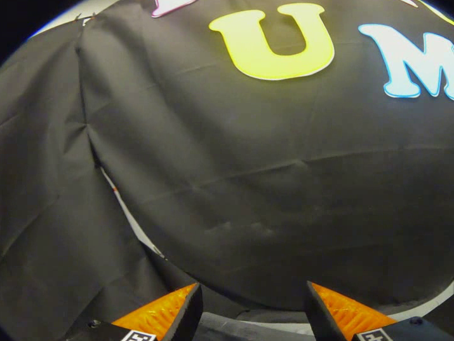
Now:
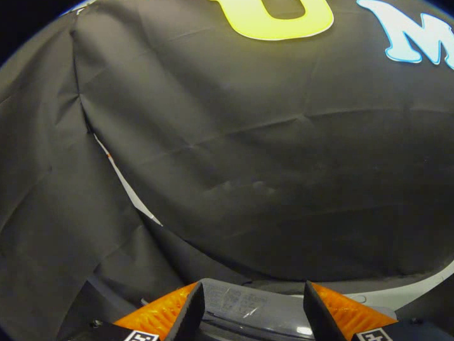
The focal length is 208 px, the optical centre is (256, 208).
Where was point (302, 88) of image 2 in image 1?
[300, 132]
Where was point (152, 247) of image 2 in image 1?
[155, 277]
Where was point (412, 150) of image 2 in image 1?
[406, 189]
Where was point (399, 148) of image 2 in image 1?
[393, 188]
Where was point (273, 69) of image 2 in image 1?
[273, 112]
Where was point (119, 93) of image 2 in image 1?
[125, 130]
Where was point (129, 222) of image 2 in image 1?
[133, 253]
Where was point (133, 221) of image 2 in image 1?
[137, 252]
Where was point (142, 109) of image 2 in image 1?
[148, 148]
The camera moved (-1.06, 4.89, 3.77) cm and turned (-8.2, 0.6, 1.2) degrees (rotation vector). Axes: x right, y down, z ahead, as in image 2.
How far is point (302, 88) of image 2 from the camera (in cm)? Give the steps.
In image 1: (300, 132)
Lens distortion: too large to triangulate
Depth ≈ 46.1 cm
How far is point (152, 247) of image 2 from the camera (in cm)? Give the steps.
In image 1: (155, 277)
Lens distortion: too large to triangulate
Depth ≈ 67.0 cm
